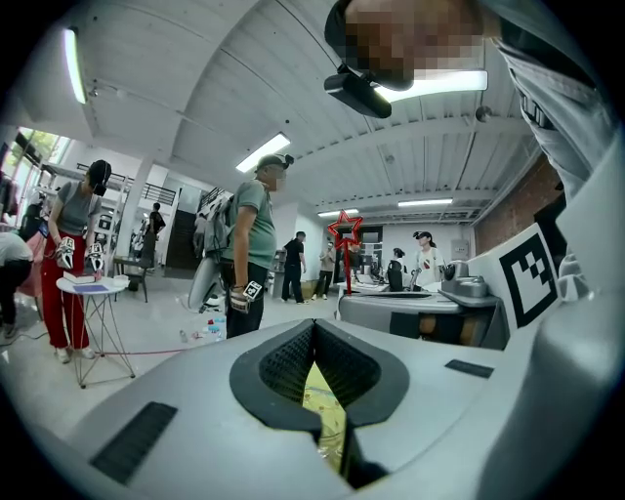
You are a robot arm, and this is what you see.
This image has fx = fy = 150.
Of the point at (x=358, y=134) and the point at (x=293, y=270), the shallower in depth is the point at (x=358, y=134).
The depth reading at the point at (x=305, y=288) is 416 cm.
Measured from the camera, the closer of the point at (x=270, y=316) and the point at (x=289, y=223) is the point at (x=270, y=316).
